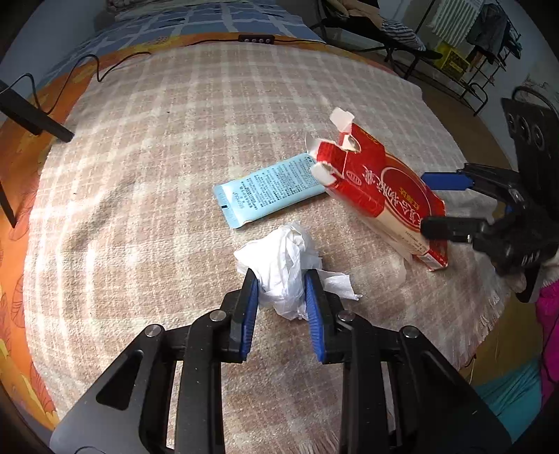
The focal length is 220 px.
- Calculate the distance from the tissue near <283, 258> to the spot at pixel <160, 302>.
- 0.084 m
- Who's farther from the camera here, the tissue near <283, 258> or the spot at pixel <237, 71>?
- the spot at pixel <237, 71>
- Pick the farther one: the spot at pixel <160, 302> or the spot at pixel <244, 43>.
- the spot at pixel <244, 43>
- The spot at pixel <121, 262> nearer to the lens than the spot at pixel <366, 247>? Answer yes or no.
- yes
